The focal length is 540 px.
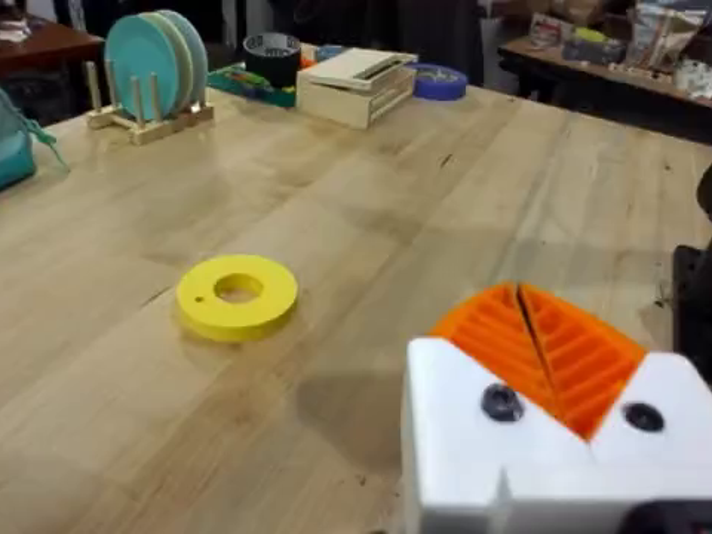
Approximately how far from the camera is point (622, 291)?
1.584ft

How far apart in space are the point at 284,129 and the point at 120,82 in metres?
0.200

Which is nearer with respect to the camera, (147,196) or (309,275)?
(309,275)

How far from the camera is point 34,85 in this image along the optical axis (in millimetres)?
1654

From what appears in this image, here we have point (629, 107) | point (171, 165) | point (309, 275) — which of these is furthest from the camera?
point (629, 107)

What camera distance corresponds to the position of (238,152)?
65.0cm

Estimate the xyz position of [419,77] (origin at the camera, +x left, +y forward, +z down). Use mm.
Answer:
(-103, 876, -307)

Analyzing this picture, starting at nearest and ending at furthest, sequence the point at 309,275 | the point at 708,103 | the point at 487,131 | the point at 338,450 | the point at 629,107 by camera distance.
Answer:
the point at 338,450
the point at 309,275
the point at 487,131
the point at 708,103
the point at 629,107

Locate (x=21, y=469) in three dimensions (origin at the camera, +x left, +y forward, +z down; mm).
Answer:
(180, 301, 110)

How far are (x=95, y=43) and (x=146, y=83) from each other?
2.754 feet

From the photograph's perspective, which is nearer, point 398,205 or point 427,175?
point 398,205

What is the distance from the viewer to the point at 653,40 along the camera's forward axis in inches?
60.81

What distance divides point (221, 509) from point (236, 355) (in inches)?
4.50

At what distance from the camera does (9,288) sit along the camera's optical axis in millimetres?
419

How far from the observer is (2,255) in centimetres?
45.0

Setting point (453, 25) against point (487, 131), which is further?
point (453, 25)

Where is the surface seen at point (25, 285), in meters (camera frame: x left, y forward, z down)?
(0.250, 0.424, 0.014)

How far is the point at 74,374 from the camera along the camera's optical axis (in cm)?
35.7

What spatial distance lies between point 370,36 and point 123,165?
1329mm

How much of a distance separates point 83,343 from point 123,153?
0.307 meters

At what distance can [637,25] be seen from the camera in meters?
1.558

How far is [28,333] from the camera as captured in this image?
15.10 inches

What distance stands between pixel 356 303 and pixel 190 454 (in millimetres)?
175
